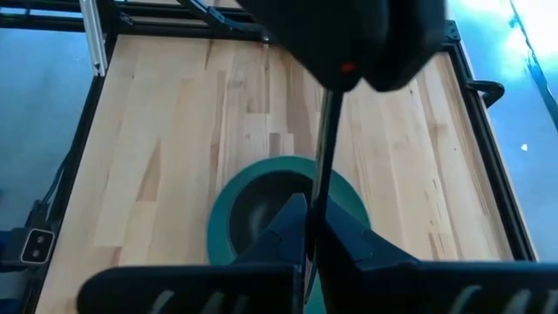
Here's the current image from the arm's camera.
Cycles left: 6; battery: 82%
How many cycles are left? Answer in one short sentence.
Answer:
There are 6 cycles left.
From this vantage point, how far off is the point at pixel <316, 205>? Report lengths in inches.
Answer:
3.5 inches
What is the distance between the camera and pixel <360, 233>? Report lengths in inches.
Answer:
2.9 inches
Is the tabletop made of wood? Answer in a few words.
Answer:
Yes, it looks like wood.
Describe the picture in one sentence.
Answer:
A dark gripper hangs over a light wooden table with a round teal object with a dark center on it, and a bluish floor shows around the table.
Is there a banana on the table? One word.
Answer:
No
